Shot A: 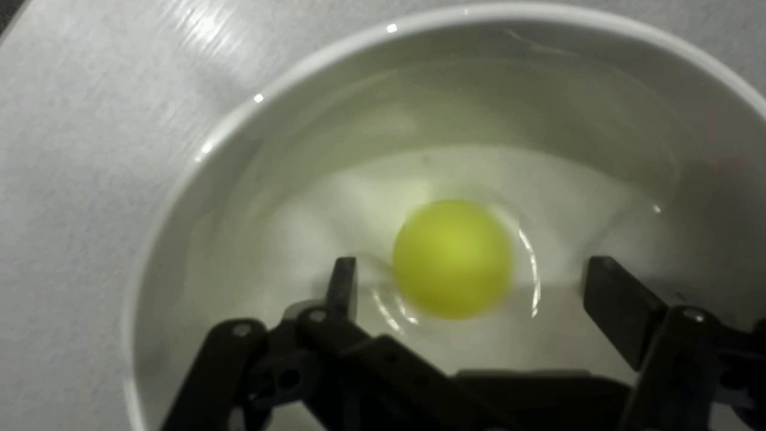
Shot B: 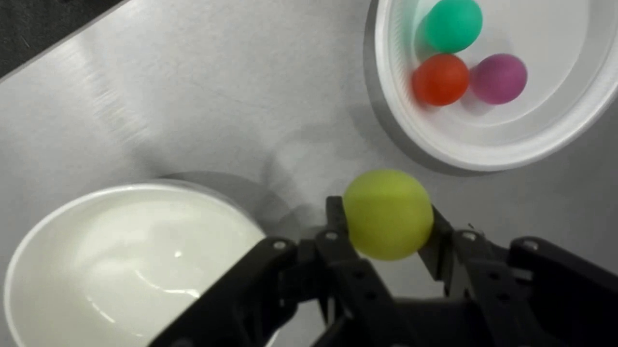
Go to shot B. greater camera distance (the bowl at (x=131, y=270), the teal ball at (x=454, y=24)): the bowl
